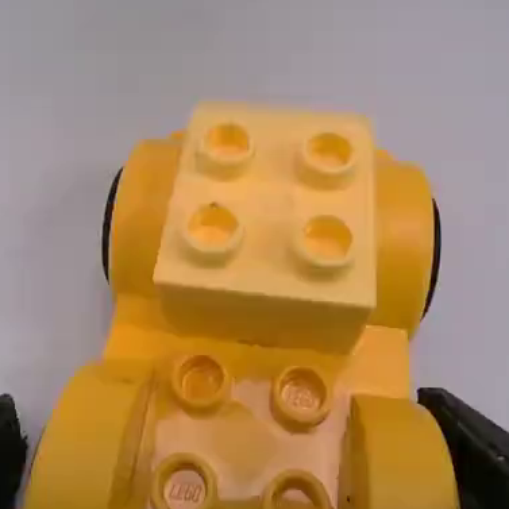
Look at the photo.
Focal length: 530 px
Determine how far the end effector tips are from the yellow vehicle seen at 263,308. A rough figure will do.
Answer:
It measures 3 cm.
